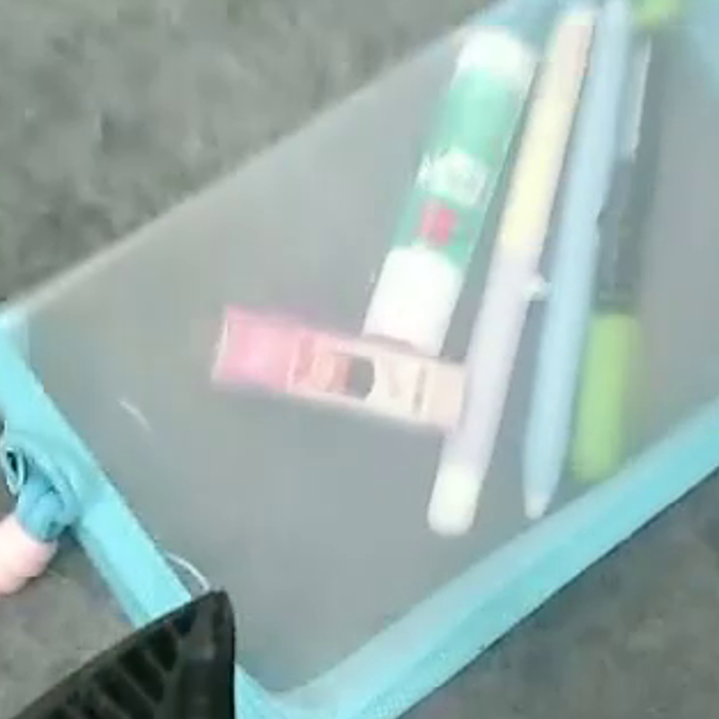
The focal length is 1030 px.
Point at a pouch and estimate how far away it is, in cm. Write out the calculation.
Pixel: (258, 538)
Edge pixels: (313, 121), (584, 571)
Size in the image = sqrt((584 - 313)^2 + (571 - 121)^2) = 525 px
Physical size ≈ 13.1 cm
Distance = focal length * physical size / size in the image = 1030 * 13.1 / 525 = 25.7 cm
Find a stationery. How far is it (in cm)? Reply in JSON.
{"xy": [451, 191], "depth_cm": 26.5}
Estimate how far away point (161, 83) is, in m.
0.256
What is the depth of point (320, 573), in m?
0.249
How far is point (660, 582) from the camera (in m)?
0.262
